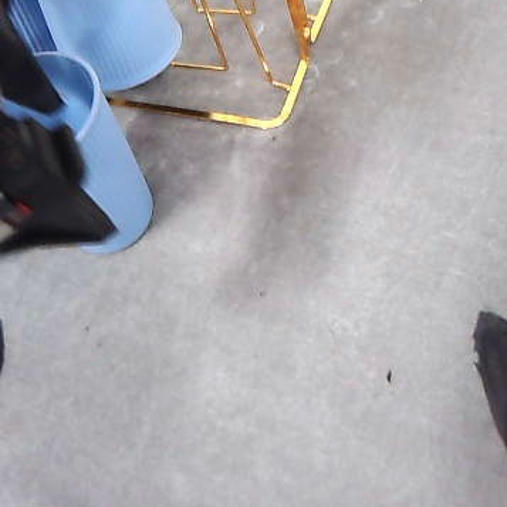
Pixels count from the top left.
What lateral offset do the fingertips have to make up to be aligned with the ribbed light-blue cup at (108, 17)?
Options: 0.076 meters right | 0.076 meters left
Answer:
0.076 meters left
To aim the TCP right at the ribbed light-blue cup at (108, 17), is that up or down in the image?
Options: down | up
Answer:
up
